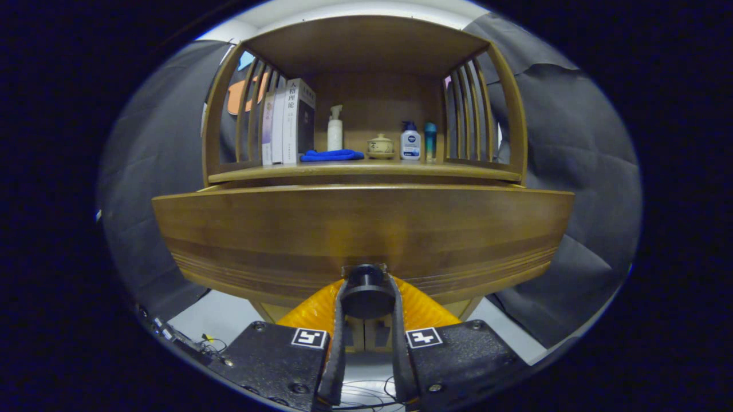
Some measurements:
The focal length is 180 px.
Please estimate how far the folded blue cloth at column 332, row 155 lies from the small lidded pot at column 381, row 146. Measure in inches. 5.9 inches
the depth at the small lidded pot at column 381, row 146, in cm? 50.4 centimeters
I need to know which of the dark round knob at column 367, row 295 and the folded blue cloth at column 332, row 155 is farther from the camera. the folded blue cloth
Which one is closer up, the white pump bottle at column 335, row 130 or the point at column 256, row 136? the point at column 256, row 136
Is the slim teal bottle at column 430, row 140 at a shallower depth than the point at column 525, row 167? no
